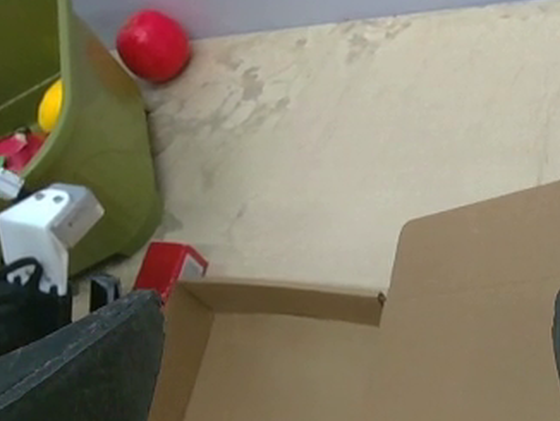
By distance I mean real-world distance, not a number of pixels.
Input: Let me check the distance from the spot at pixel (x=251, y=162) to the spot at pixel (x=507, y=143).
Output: about 25.4 centimeters
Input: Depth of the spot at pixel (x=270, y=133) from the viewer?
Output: about 69.3 centimeters
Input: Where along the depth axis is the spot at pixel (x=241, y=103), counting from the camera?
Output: about 73.2 centimeters
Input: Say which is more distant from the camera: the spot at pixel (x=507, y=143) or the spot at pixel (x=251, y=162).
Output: the spot at pixel (x=251, y=162)
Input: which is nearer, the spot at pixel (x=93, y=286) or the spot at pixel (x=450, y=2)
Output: the spot at pixel (x=93, y=286)
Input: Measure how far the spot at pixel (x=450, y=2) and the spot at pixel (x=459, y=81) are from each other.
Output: about 10.0 centimeters
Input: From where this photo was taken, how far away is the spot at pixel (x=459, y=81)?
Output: about 61.5 centimeters
